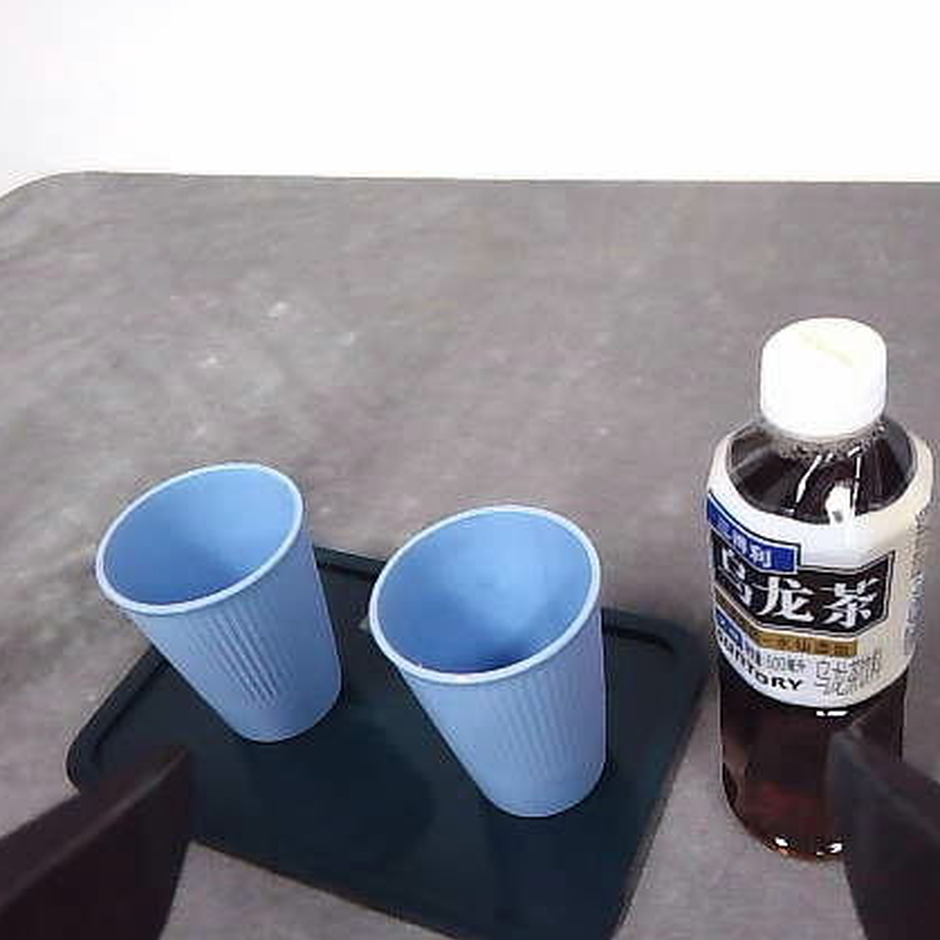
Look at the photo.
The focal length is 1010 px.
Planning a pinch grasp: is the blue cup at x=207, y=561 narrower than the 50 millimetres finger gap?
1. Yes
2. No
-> 2
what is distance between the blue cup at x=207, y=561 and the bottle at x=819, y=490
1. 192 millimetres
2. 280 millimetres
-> 2
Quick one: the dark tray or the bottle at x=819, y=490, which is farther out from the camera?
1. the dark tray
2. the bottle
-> 1
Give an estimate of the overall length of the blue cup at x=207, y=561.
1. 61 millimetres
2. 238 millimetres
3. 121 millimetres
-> 3
